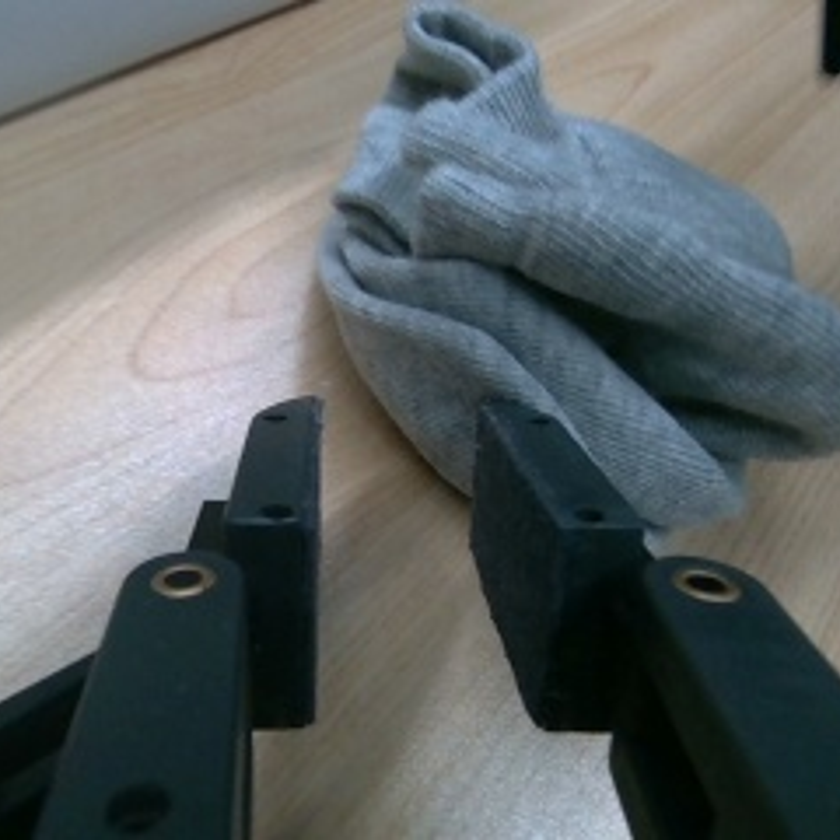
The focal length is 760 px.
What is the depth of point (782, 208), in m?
0.187
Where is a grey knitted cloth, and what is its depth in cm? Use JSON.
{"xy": [554, 274], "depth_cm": 9.2}
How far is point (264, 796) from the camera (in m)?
0.094
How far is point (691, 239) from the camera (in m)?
0.089
